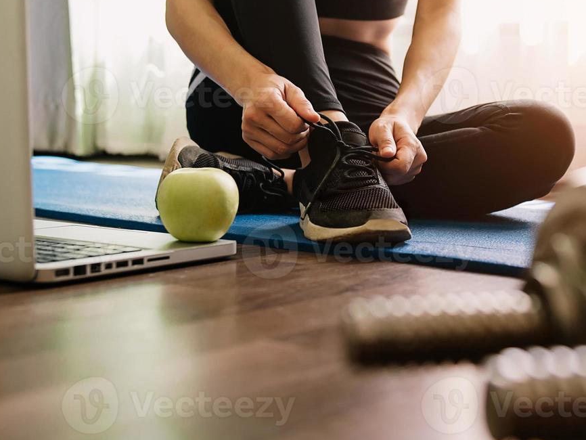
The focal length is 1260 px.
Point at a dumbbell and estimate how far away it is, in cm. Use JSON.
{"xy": [560, 287], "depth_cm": 91.6}
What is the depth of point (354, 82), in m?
2.108
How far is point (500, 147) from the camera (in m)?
2.012
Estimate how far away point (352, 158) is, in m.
1.682
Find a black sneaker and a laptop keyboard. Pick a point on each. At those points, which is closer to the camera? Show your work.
Black sneaker: at (241, 170), depth ≈ 204.5 cm
Laptop keyboard: at (74, 250), depth ≈ 147.2 cm
Compare the depths: 147.2 < 204.5
Closer to the camera: laptop keyboard
